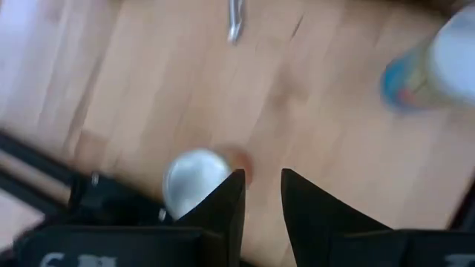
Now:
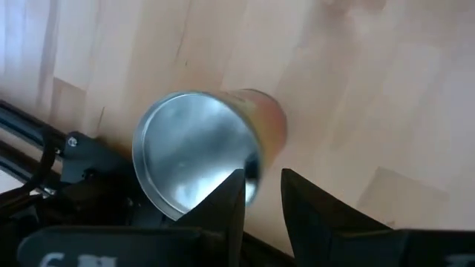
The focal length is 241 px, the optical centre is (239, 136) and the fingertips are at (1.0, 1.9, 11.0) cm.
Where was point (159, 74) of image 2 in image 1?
[167, 133]
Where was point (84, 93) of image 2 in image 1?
[106, 144]
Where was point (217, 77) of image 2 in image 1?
[207, 137]
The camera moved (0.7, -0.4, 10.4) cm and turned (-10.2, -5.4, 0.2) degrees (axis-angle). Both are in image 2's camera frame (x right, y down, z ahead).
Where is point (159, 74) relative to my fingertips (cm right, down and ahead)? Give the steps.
Same point in image 1: (167, 133)
Lens distortion: small
Without the rotation = (167, 133) rotated by (10.2, 5.4, -0.2) degrees = (190, 90)
Disparity in x = 190 − 159 = 31 px
Pixels from centre = 190 − 239 = -49 px
Depth = (focal length × move right − pixels from centre × move ahead) / disparity = (241 × 0.7 − (-49) × 10.4) / 31 = (168.7 − (-509.6)) / 31 = 678.3 / 31 = 21.9 cm
Right of the camera = (x − centre x) × depth / focal length = (159 − 239) × 21.9 / 241 = -7.3 cm
Down from the camera = (y − centre y) × depth / focal length = (74 − 136) × 21.9 / 241 = -5.6 cm
Offset = (right, down, depth) − fingertips = (-7.3, -5.6, 21.9) − (1.0, 1.9, 11.0) = (-8.3, -7.5, 10.9) cm
If I closed now, would that point be between the fingertips? no
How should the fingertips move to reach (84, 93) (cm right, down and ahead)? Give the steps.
Same point in image 1: (106, 144)
Lens distortion: small
Without the rotation = (106, 144) rotated by (10.2, 5.4, -0.2) degrees = (133, 102)
Disparity in x = 133 − 84 = 49 px
Pixels from centre = 133 − 239 = -106 px
Depth = (focal length × move right − pixels from centre × move ahead) / disparity = (241 × 0.7 − (-106) × 10.4) / 49 = (168.7 − (-1102.4)) / 49 = 1271.1 / 49 = 25.9 cm
Right of the camera ≈ -16.9 cm
Down from the camera ≈ -4.7 cm
Offset = (right, down, depth) − fingertips = (-16.9, -4.7, 25.9) − (1.0, 1.9, 11.0) = (-17.9, -6.6, 14.9) cm
If I closed now, would that point be between the fingertips? no
